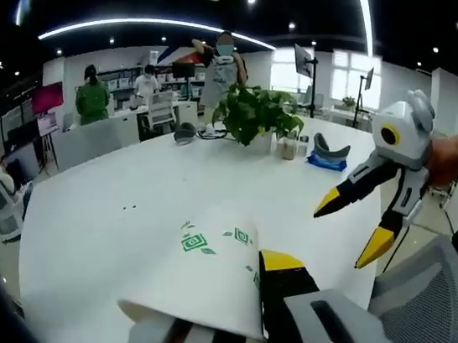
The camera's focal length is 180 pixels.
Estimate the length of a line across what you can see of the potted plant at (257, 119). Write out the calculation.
True size ≈ 24.4 cm
Edges: (252, 142), (266, 90)
Size in pixels = √((266 − 252)² + (142 − 90)²) = 54 px
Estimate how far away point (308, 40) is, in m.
4.371
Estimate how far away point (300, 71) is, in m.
1.822
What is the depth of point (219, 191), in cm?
53.3
